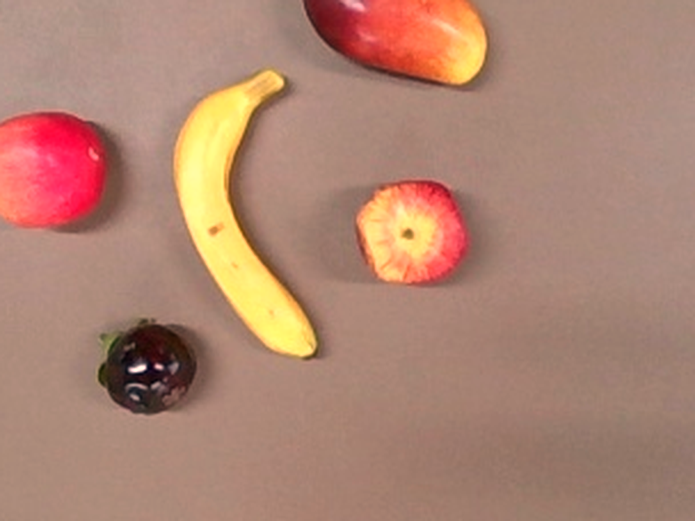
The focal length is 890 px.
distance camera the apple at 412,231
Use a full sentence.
The depth of the apple at 412,231 is 54.7cm.

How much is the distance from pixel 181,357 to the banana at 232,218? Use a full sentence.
Taking depth into account, pixel 181,357 and the banana at 232,218 are 9.8cm apart.

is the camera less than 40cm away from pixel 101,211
nope

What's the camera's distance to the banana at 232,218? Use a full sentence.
Relative to the camera, the banana at 232,218 sits at a depth of 58.2cm.

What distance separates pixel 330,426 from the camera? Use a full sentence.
Measured from the camera, pixel 330,426 is 62.3cm away.

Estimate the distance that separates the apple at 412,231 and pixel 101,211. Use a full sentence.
Measured point to point, the apple at 412,231 and pixel 101,211 are 22.0cm apart.

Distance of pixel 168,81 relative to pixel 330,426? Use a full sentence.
Between pixel 330,426 and pixel 168,81, the distance is 26.3cm.

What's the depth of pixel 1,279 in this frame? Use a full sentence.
Pixel 1,279 has a depth from the camera of 61.6cm.

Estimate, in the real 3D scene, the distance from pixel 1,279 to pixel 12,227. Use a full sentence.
As the crow flies, pixel 1,279 to pixel 12,227 is 3.8cm.

